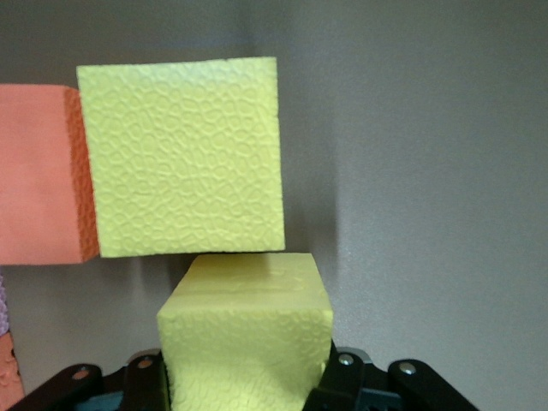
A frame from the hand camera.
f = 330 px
What's the distance from my viewpoint to the surface at [134, 133]? Answer in mm. A rough figure will do. Write numbers in words. -> one hundred one millimetres
I'd like the distance from the camera to the surface at [175, 163]. Answer in mm. A rough figure will do. Write numbers in words. -> one hundred two millimetres
Tell me whether the surface at [265, 142] is closer to the camera than the surface at [443, 100]. Reply YES or NO. -> YES
